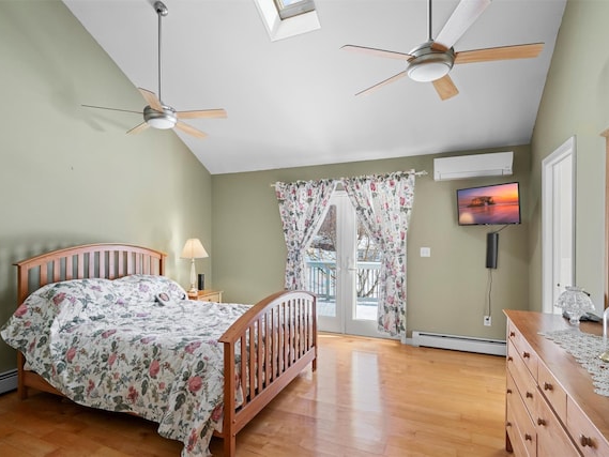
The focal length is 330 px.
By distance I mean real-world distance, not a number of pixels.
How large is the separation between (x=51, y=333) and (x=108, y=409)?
734mm

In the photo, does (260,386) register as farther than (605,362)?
Yes

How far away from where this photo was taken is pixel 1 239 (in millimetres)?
2692

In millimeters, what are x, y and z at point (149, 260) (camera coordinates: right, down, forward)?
(-1882, 389, 3949)

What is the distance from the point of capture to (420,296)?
419 centimetres

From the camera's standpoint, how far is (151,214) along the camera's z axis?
414cm

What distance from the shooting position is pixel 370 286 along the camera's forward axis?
4.51 meters

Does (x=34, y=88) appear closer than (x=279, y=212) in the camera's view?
Yes

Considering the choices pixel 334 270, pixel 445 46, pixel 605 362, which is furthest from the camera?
pixel 334 270

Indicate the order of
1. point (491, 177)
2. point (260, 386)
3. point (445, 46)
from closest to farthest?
point (445, 46) → point (260, 386) → point (491, 177)

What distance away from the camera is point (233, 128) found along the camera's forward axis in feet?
13.9

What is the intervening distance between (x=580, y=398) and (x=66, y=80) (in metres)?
4.32

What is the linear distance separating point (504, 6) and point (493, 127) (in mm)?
1378

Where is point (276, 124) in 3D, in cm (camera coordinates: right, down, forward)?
(-35, -128, 408)

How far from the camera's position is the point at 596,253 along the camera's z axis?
2.07 m

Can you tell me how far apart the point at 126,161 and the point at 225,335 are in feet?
9.29

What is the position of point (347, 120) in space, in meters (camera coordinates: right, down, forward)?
(0.49, -1.25, 3.84)

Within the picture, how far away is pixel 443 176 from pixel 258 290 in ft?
9.91

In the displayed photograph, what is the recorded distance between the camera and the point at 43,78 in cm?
300

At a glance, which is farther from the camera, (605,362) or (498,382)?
(498,382)

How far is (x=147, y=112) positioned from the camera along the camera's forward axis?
2.77m

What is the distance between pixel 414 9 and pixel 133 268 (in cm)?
374

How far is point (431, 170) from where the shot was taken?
13.6 ft
